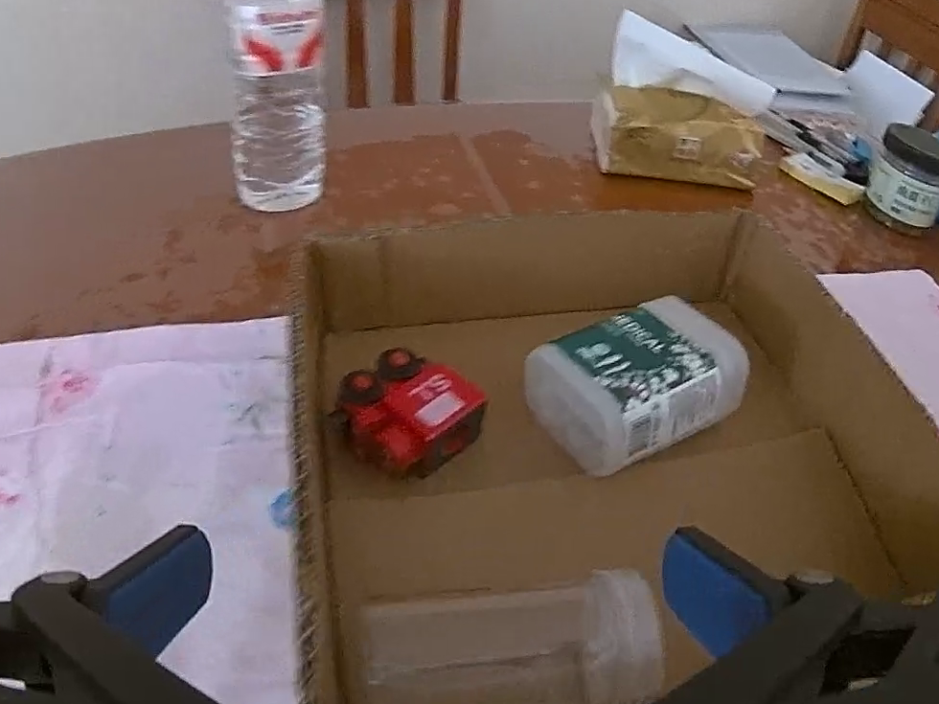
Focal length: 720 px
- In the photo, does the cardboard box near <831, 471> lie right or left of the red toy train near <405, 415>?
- Right
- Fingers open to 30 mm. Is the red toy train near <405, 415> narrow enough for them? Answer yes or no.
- No
